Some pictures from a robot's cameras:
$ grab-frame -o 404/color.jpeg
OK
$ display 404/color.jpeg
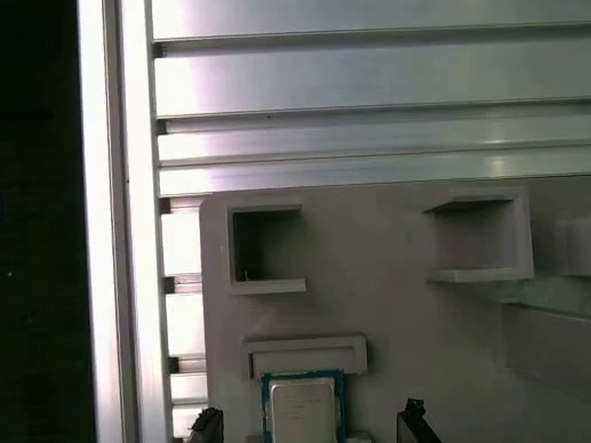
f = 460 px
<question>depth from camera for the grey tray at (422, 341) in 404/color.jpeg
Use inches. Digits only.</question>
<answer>8.6</answer>
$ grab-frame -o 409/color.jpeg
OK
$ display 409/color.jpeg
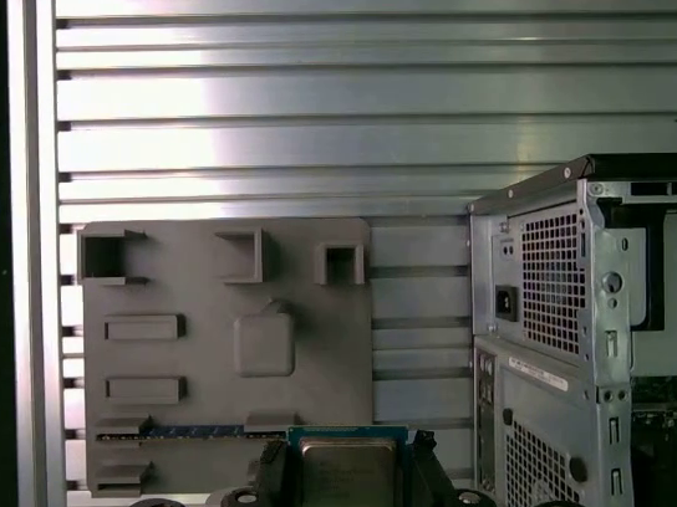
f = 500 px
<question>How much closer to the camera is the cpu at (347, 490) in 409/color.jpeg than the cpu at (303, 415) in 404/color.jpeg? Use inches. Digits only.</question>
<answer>2.1</answer>
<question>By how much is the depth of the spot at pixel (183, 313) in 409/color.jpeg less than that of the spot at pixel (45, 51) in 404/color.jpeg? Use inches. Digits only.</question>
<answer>28.9</answer>
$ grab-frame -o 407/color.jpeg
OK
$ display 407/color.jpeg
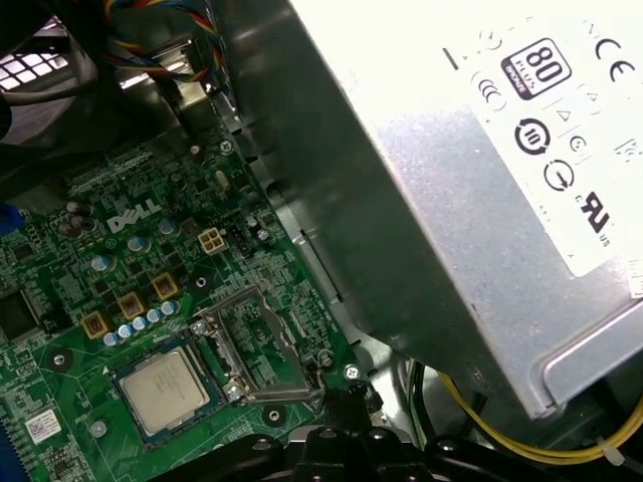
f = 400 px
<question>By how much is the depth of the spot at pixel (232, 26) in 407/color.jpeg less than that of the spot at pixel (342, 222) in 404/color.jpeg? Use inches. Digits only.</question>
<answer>4.2</answer>
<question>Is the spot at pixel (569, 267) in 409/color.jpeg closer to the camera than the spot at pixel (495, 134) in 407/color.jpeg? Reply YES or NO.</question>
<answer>NO</answer>
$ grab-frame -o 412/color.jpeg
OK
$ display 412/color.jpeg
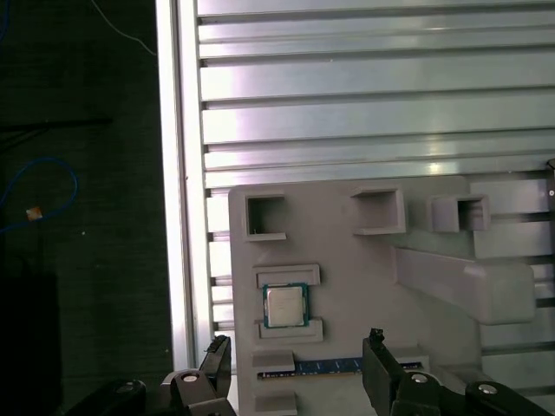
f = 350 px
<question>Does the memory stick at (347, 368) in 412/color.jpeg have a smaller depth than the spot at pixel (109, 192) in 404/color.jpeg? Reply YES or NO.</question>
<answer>NO</answer>
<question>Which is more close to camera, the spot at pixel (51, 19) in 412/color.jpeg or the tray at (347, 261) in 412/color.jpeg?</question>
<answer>tray at (347, 261) in 412/color.jpeg</answer>
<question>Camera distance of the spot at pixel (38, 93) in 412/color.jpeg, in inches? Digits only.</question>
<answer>46.2</answer>
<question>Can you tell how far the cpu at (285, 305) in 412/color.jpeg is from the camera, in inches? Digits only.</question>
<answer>11.3</answer>
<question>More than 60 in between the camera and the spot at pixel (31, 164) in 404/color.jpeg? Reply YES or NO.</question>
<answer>NO</answer>
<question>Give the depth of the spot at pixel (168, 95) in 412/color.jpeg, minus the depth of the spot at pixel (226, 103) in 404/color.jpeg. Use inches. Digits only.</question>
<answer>3.1</answer>
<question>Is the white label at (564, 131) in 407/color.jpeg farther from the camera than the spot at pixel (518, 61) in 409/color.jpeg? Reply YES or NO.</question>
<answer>NO</answer>
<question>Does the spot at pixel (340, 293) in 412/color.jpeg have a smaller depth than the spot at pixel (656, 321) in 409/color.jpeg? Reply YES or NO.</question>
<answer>NO</answer>
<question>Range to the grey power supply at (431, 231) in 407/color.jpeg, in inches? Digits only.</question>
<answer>2.6</answer>
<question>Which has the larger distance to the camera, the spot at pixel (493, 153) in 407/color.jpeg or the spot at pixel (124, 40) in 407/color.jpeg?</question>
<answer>spot at pixel (124, 40) in 407/color.jpeg</answer>
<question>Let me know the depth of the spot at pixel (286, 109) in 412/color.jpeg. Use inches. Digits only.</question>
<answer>12.4</answer>
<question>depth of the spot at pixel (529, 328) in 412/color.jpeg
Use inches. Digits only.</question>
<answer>12.4</answer>
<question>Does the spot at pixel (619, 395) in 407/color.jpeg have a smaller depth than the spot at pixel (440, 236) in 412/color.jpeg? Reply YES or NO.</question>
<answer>YES</answer>
